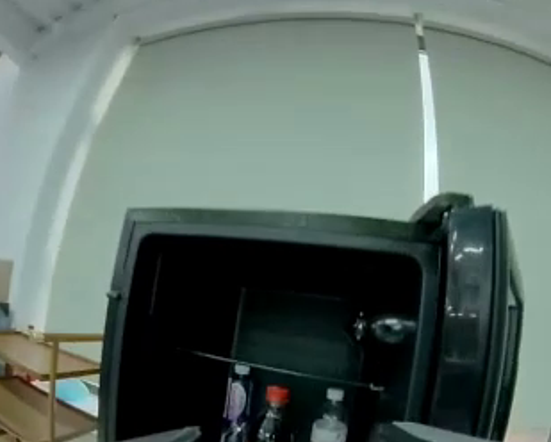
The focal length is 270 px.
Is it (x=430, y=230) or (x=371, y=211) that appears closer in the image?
(x=430, y=230)

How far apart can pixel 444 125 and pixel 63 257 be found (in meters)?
1.98

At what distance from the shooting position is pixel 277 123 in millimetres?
1259

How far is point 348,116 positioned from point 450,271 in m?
1.16

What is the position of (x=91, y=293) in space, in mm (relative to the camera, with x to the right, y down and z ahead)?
(-896, 300, 1148)

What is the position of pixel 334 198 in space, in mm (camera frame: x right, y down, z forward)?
(230, -93, 1075)

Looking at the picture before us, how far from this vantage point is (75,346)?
1.03 meters

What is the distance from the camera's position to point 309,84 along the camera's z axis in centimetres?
131.8

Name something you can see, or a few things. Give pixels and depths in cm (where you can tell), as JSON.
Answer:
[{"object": "open fridge", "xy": [279, 250], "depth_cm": 29.6}, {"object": "purple-labelled bottle", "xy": [238, 425], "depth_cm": 44.0}, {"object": "wooden rack", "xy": [29, 385]}]

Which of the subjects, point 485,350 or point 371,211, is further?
point 371,211

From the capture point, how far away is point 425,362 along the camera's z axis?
193mm

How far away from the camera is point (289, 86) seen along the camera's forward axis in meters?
1.33

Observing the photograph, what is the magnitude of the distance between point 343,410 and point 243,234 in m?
0.38

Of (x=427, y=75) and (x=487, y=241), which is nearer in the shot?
(x=487, y=241)

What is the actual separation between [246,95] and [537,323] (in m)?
1.64

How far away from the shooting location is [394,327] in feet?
0.78

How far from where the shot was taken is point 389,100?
120.8cm

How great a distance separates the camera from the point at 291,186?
1.13 metres
